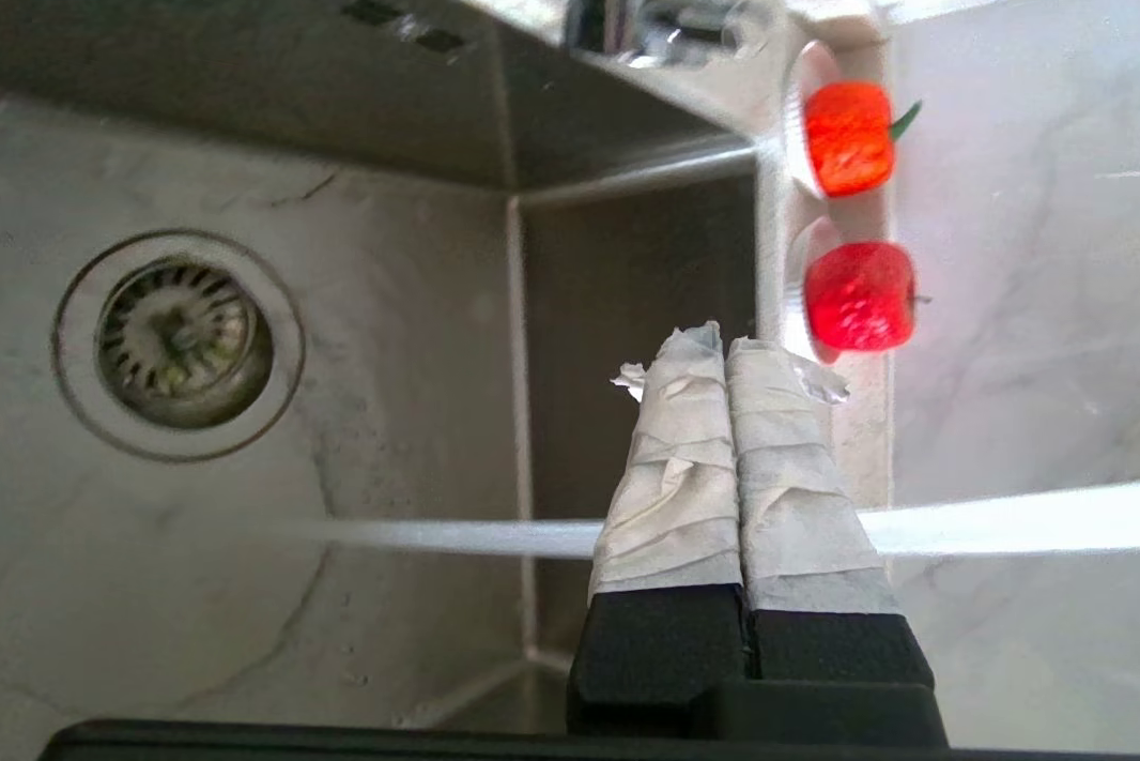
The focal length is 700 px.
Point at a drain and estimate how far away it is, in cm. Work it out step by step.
Location: (180, 350)
Opposite edges: (178, 231), (178, 459)
Size in the image = 459 - 231 = 228 px
Physical size: about 11.6 cm
Depth = focal length * physical size / size in the image = 700 * 11.6 / 228 = 35.6 cm
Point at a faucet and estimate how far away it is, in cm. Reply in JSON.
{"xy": [655, 29], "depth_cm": 19.5}
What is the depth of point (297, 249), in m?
0.403
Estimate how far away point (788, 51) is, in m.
0.458
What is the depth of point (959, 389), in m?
0.536
